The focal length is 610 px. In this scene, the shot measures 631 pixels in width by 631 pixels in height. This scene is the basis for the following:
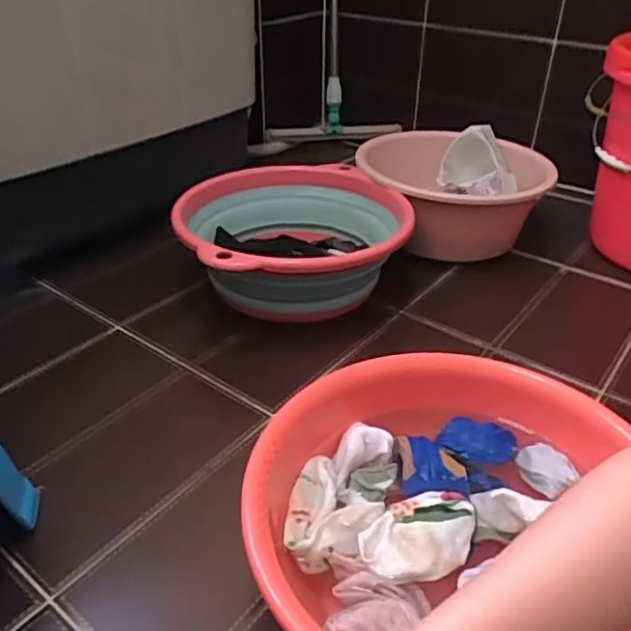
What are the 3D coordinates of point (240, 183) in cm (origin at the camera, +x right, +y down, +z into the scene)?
(-12.8, -22.5, 103.6)

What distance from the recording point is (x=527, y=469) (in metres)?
0.58

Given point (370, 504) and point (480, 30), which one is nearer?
point (370, 504)

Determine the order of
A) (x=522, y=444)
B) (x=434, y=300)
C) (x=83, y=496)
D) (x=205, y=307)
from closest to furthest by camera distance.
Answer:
1. (x=522, y=444)
2. (x=83, y=496)
3. (x=205, y=307)
4. (x=434, y=300)

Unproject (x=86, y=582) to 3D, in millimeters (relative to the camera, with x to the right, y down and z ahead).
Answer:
(-211, 245, 558)

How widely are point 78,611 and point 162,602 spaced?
0.248 ft

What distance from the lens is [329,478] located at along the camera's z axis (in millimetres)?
562

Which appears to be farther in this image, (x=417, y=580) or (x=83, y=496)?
(x=83, y=496)

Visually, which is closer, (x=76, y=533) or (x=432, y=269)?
(x=76, y=533)

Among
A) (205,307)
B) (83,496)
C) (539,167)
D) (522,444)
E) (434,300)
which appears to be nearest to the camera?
(522,444)

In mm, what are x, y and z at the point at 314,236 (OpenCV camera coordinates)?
(-3, -139, 1075)

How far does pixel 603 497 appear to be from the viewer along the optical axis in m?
0.32

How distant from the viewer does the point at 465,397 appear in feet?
2.10

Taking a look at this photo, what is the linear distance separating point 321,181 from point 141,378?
47.3 centimetres

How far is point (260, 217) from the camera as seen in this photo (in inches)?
41.59

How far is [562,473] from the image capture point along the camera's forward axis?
0.56 meters

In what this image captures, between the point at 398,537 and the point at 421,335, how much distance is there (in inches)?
16.01

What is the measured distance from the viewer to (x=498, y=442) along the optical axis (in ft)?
2.00

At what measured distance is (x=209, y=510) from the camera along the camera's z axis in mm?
631

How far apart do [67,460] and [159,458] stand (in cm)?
10.1

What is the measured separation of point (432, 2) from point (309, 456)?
1.15 m

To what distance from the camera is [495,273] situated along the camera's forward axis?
1.04 metres

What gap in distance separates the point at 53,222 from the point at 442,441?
2.314ft
